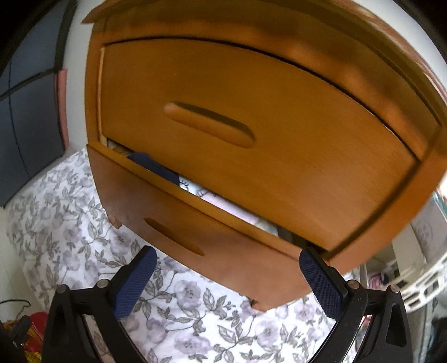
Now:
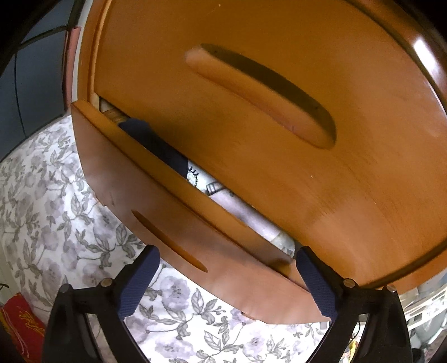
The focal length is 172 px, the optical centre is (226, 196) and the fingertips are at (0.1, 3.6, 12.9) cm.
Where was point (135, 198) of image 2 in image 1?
[146, 206]
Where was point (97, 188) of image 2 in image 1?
[113, 209]
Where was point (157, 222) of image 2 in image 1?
[165, 222]
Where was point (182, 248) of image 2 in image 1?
[183, 238]
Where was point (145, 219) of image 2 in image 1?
[155, 222]
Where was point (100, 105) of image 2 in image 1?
[108, 144]
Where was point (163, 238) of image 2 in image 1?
[170, 235]
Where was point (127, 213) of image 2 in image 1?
[142, 223]
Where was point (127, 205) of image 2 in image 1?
[141, 216]
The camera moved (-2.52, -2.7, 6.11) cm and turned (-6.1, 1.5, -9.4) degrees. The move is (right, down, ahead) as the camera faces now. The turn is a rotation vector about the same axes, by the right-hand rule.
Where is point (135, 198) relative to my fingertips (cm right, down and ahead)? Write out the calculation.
Same point in image 1: (146, 206)
Lens distortion: significant, but it mostly cancels in the depth
Corrected for the turn = (146, 206) rotated by (6.1, -1.5, 9.4) degrees = (141, 174)
Disparity in y = 174 - 198 = -24 px
Pixels from centre = 174 - 196 = -22 px
Depth = (focal length · move down - pixels from centre · move ahead) / disparity = (172 · (-2.7) - (-22) · 6.11) / (-24) = (-464.4 - (-134.42)) / (-24) = -329.98 / (-24) = 13.7 cm
Right of the camera ≈ -8.0 cm
Down from the camera ≈ 0.2 cm
Offset = (right, down, depth) - fingertips = (-8.0, 0.2, 13.7) - (0.1, 3.6, 12.9) = (-8.1, -3.4, 0.8) cm
Would closing now pinch that exact spot? no
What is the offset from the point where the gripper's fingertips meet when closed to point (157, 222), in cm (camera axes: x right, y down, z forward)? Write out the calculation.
Same point in image 1: (165, 222)
Lens distortion: small
Corrected for the turn = (165, 222) rotated by (6.1, -1.5, 9.4) degrees = (158, 193)
Disparity in y = 193 - 222 = -29 px
Pixels from centre = 193 - 196 = -3 px
Depth = (focal length · move down - pixels from centre · move ahead) / disparity = (172 · (-2.7) - (-3) · 6.11) / (-29) = (-464.4 - (-18.33)) / (-29) = -446.07 / (-29) = 15.4 cm
Right of the camera ≈ -6.6 cm
Down from the camera ≈ 2.5 cm
Offset = (right, down, depth) - fingertips = (-6.6, 2.5, 15.4) - (0.1, 3.6, 12.9) = (-6.7, -1.1, 2.5) cm
Would closing now pinch that exact spot? no
